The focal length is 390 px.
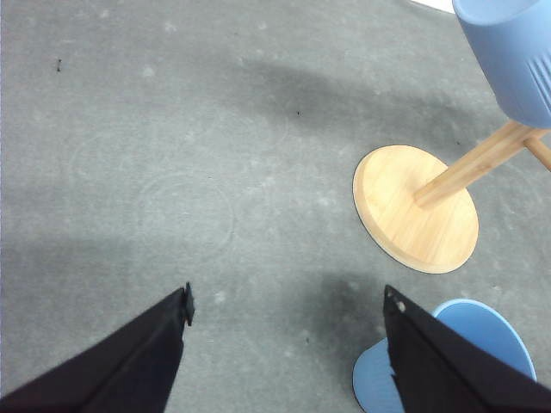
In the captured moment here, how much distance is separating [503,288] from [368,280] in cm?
16.8

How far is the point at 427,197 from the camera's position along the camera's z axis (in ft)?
1.346

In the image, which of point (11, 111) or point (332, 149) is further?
point (332, 149)

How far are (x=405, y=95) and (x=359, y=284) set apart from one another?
11.34 inches

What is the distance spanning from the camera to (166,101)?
0.383 meters

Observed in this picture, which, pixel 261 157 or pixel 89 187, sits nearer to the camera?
pixel 89 187

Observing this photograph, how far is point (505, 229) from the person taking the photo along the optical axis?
472 mm

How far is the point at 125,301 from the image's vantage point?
28.8 centimetres

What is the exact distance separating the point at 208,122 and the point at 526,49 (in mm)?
275

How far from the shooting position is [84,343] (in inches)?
10.50

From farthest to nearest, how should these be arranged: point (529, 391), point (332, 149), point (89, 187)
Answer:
point (332, 149) > point (89, 187) > point (529, 391)

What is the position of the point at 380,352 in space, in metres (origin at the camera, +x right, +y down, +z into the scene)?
(0.069, 0.107, 0.287)

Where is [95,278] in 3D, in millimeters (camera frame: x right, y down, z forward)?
(-140, 53, 288)

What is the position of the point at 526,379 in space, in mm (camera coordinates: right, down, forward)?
(48, 35, 78)

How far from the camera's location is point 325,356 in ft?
1.056

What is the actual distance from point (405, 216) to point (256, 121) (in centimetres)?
18.5

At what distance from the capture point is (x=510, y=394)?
7.3 cm

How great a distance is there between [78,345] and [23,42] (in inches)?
11.01

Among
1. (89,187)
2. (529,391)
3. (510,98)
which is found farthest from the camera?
(89,187)

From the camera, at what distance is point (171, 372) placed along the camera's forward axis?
4.31 inches

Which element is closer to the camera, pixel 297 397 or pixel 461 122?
pixel 297 397

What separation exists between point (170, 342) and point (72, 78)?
33.7 centimetres

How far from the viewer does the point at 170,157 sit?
0.356 meters
